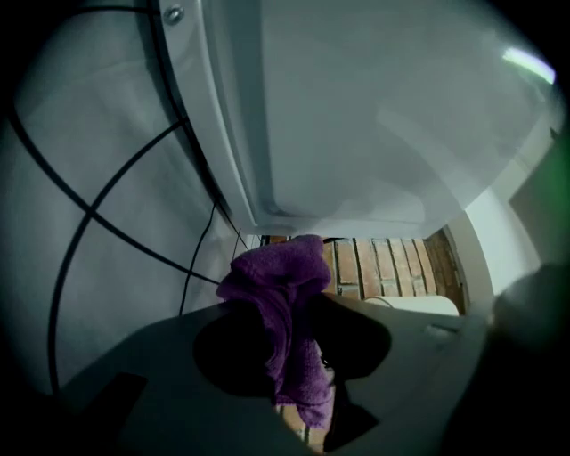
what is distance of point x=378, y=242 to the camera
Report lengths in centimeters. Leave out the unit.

34.9

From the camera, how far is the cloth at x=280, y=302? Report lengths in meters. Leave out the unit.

0.080

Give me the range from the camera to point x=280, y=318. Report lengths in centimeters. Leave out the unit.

7.7

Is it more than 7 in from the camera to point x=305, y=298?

No.

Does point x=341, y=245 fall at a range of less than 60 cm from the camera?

Yes.

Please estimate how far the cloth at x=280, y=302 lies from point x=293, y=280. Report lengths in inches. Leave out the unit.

0.6

